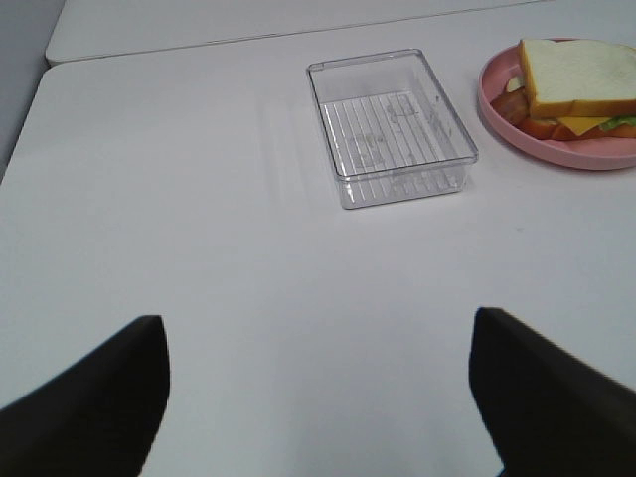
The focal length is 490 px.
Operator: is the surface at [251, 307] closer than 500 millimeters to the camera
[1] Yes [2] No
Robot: 1
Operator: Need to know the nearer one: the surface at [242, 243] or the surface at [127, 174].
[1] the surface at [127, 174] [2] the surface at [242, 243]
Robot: 2
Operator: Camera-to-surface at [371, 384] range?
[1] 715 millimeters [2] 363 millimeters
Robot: 2
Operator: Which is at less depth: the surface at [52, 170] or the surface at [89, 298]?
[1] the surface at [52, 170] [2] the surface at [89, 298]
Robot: 2
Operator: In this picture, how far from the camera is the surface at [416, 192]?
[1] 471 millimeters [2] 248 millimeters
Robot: 1
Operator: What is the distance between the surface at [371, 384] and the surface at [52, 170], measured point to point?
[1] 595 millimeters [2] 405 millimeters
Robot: 2
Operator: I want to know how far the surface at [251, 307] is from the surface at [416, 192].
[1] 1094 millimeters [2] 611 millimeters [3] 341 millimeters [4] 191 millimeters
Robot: 4
